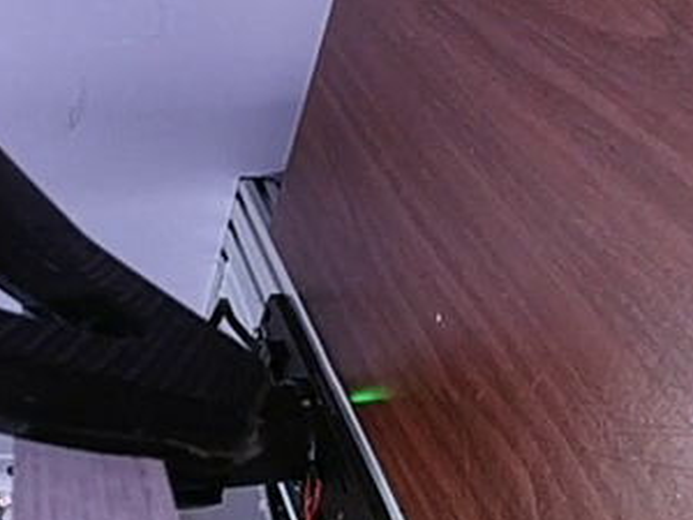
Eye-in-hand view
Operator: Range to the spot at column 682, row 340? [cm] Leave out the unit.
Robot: 24.7
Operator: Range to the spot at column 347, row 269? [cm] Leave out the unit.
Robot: 46.4
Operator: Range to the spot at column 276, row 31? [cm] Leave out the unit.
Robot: 53.3
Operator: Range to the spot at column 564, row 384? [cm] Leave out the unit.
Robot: 29.9
